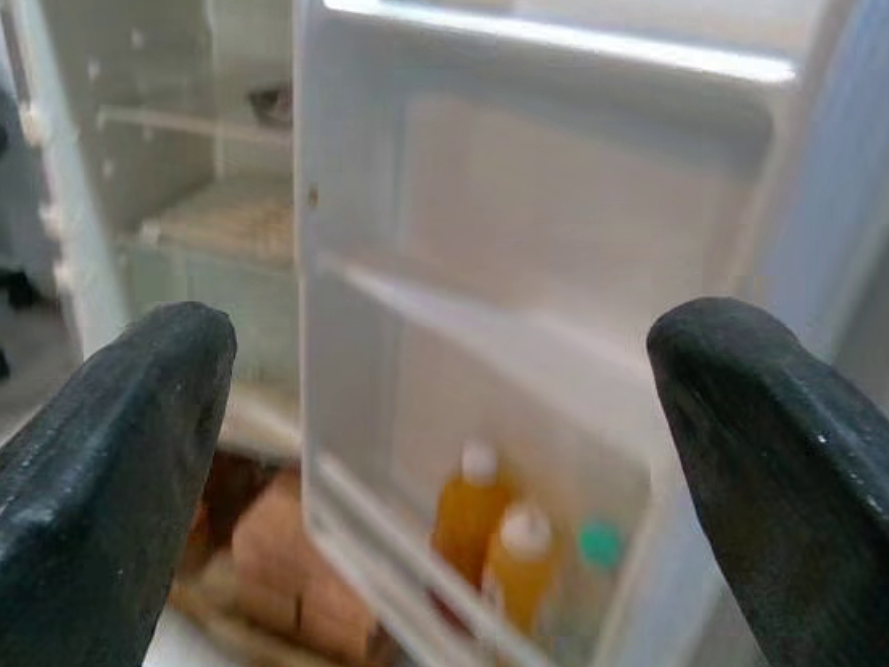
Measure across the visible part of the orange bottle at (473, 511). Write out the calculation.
True size: about 4.9 cm
Edges: (441, 500), (498, 521)
Apparent size = sqrt((498 - 441)^2 + (521 - 500)^2) = 61 px
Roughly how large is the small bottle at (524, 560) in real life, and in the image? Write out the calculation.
True size: about 8.7 cm
Edges: (510, 620), (538, 507)
Apparent size = sqrt((538 - 510)^2 + (620 - 507)^2) = 116 px
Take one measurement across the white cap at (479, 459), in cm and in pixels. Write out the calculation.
True size: about 3.4 cm
Edges: (479, 440), (479, 484)
Apparent size = 484 - 440 = 44 px
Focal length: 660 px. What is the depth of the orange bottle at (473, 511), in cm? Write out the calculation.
Distance = focal length * true size / apparent size = 660 * 4.9 / 61 = 53.0 cm
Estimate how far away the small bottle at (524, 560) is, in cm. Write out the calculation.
Distance = focal length * true size / apparent size = 660 * 8.7 / 116 = 49.5 cm
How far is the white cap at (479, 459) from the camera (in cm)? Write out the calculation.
Distance = focal length * true size / apparent size = 660 * 3.4 / 44 = 51.0 cm
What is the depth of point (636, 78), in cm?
35.0
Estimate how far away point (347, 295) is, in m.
0.56
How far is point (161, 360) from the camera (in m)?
0.08
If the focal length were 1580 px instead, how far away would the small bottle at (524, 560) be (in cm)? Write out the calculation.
Distance = focal length * true size / apparent size = 1580 * 8.7 / 116 = 118.5 cm
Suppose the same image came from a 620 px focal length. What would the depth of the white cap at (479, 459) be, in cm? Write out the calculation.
Distance = focal length * true size / apparent size = 620 * 3.4 / 44 = 47.9 cm
